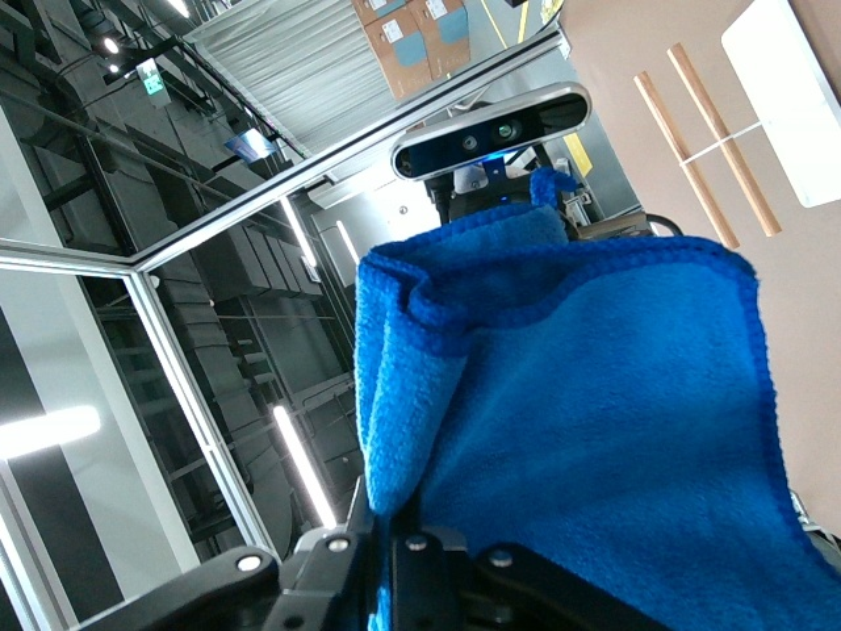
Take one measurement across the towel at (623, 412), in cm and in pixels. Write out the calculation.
Physical size ≈ 11.8 cm
Opposite edges: (359, 412), (774, 412)
Apparent size = 774 − 359 = 415 px
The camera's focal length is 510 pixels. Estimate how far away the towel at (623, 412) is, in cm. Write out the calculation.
Depth = focal length × physical size ÷ apparent size = 510 × 11.8 ÷ 415 = 14.5 cm
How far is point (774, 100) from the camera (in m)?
0.593
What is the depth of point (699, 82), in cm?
56.2
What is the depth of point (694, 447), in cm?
14.6
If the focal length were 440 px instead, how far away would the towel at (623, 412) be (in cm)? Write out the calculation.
Depth = focal length × physical size ÷ apparent size = 440 × 11.8 ÷ 415 = 12.5 cm
